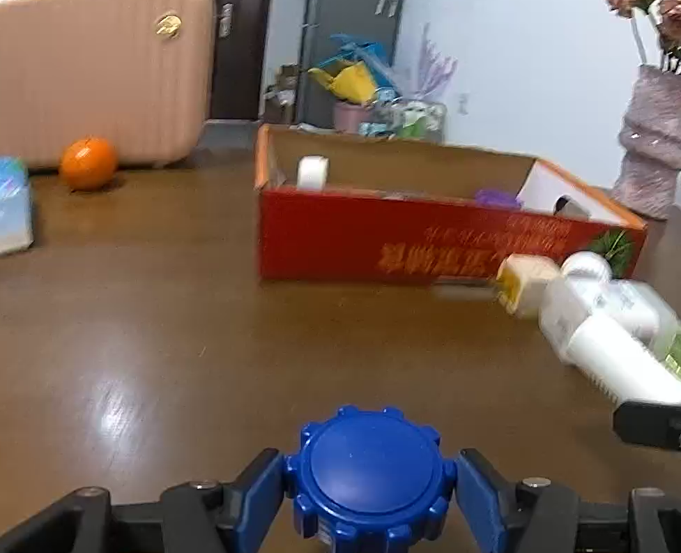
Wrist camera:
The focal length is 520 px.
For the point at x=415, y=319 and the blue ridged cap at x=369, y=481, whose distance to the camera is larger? The point at x=415, y=319 is the farther one.
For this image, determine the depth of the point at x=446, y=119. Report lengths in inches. About 83.6 inches.
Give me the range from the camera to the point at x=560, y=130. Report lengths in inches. Somewhere near 51.7 inches.
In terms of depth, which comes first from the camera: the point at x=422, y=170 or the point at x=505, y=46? The point at x=422, y=170 is the nearer one.
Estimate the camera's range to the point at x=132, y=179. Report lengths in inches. Close to 21.6 inches.
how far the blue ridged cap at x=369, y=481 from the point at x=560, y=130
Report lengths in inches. Around 55.3 inches, point to point.
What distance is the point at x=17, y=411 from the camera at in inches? 8.7 inches.
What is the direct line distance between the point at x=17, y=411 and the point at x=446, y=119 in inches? Looks like 83.8 inches.
